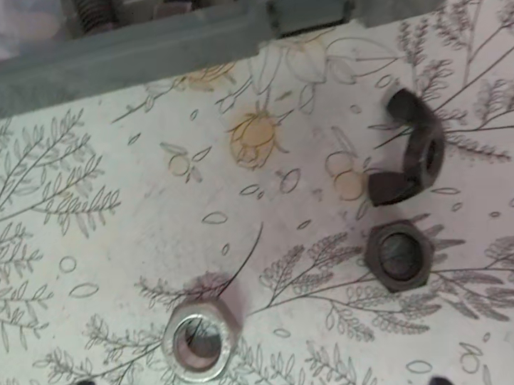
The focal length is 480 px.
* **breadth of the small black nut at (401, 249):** 2.2cm
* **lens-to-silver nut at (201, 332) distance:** 17.4cm
